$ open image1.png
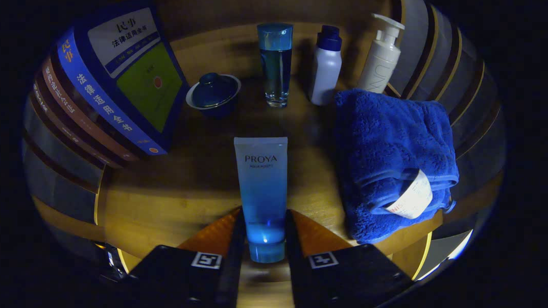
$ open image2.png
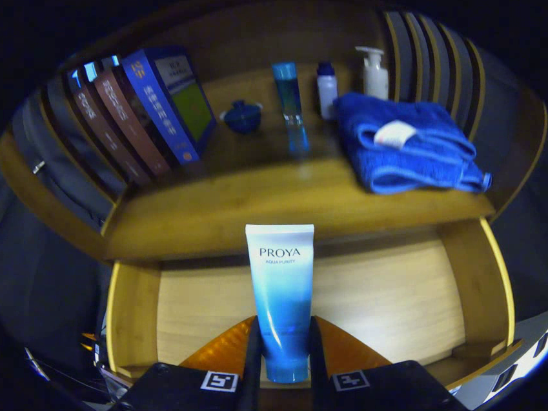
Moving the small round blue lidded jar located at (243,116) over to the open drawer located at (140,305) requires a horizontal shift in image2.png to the left.
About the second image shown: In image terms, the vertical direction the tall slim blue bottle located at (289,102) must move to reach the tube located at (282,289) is down.
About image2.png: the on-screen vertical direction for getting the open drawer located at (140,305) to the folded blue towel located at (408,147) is up
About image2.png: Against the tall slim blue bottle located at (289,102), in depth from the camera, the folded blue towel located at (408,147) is closer.
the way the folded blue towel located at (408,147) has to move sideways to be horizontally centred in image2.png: left.
